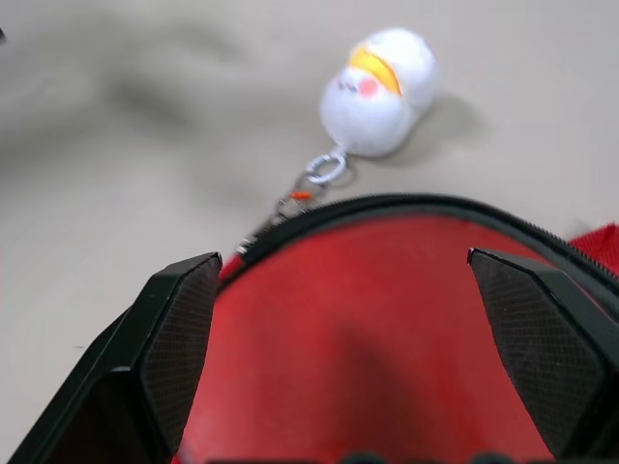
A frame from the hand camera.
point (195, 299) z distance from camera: 0.083 metres
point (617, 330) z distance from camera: 0.063 metres
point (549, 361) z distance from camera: 0.071 metres
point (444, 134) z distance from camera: 0.229 metres
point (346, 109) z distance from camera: 0.198 metres
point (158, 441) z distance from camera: 0.066 metres
